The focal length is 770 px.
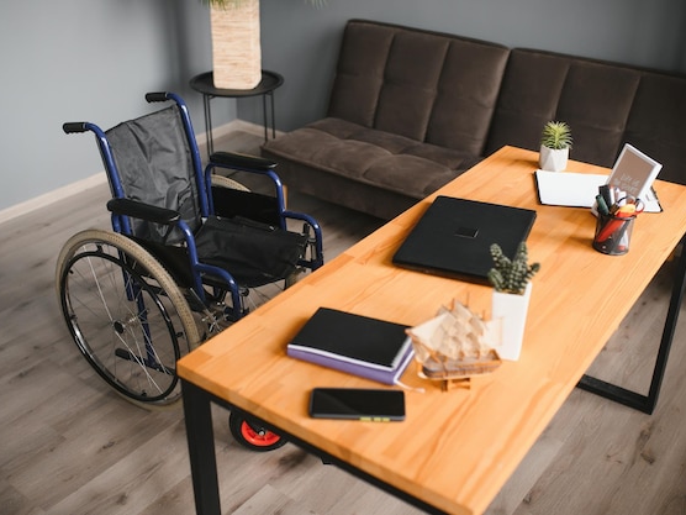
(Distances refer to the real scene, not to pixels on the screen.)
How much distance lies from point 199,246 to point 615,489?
1.49 meters

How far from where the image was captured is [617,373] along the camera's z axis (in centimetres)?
274

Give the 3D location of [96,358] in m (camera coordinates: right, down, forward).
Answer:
(-0.83, 0.34, 2.60)

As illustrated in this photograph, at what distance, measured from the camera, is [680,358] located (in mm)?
2821

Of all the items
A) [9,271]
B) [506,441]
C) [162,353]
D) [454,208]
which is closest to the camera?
[506,441]

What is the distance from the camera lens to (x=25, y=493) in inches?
87.1

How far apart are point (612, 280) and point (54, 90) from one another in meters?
3.05

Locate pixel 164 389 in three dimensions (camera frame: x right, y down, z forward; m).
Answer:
(-0.61, 0.45, 2.63)

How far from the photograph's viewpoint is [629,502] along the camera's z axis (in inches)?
86.5

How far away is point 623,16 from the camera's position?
3.39 m

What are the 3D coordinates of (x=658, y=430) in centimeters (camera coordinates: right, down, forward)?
(101, 55, 248)

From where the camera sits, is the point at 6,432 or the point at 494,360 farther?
the point at 6,432

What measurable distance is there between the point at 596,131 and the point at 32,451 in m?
2.57

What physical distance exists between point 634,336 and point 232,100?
9.86 feet

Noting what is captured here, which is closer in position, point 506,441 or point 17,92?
point 506,441

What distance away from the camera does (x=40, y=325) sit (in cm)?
298

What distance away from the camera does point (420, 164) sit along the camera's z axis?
3496mm

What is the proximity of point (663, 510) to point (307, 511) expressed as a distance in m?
1.00

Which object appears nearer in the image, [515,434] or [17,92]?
[515,434]

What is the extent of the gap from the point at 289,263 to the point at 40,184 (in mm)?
2070

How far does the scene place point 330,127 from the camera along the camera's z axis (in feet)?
13.0

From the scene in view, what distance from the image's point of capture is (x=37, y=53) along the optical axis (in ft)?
12.2

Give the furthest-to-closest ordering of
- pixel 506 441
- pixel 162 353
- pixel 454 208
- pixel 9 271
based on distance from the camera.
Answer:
pixel 9 271, pixel 162 353, pixel 454 208, pixel 506 441
